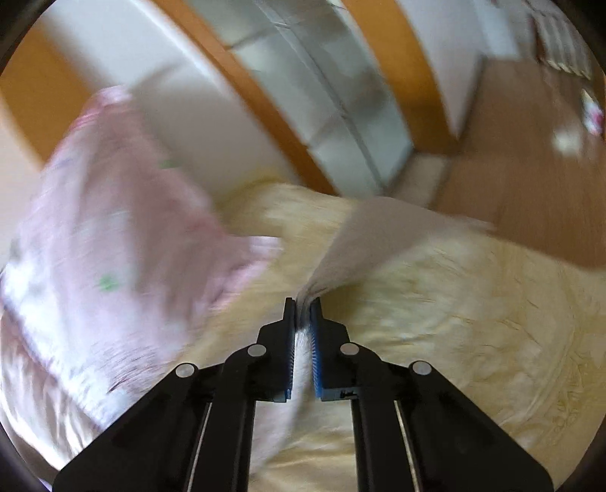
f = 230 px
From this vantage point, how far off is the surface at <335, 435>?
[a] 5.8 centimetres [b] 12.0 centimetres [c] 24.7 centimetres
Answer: b
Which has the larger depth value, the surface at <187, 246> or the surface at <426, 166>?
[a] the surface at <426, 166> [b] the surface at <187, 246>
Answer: a
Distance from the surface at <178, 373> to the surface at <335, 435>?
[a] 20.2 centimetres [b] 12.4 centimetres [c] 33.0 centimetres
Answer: b
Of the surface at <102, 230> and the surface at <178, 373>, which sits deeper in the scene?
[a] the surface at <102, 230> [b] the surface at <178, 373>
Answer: a
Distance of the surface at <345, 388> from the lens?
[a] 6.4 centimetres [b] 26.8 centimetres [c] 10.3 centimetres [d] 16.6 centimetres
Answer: a
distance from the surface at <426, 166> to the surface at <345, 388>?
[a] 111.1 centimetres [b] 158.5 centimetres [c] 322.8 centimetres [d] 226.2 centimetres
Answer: b
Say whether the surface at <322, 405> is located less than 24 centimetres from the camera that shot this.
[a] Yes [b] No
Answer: a
